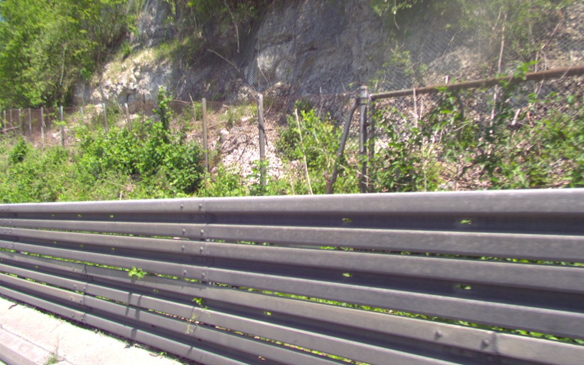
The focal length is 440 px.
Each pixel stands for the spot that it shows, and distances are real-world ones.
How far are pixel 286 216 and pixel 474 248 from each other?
118 centimetres

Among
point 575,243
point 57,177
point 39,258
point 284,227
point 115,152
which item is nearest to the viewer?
point 575,243

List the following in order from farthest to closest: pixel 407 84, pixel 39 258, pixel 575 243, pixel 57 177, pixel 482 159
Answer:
pixel 57 177 > pixel 39 258 > pixel 407 84 > pixel 482 159 > pixel 575 243

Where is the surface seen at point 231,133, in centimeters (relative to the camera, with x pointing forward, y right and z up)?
(1191, -164, 129)

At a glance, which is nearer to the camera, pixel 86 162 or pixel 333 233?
pixel 333 233

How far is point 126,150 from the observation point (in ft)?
39.7

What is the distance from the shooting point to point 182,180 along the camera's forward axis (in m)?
9.04

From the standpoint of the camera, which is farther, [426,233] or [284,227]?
[284,227]

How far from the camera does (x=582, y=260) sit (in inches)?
74.9

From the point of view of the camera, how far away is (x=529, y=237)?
2012 mm

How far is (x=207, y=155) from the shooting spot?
9147mm

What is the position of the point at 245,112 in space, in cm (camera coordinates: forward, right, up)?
(1494, -159, 229)

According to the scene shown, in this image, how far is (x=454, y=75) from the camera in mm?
4128

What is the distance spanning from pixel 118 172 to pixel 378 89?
802 cm

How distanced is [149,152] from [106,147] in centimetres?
349

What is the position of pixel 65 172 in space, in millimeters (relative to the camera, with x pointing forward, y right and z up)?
(13807, -7320, 326)

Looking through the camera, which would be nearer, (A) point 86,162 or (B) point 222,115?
(A) point 86,162

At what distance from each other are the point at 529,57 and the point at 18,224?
5937 millimetres

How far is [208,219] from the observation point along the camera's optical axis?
3.29 metres

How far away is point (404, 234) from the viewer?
2351 millimetres

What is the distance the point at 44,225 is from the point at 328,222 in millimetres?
3938

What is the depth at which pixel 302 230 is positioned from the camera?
273 centimetres

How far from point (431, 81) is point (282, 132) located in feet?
19.6
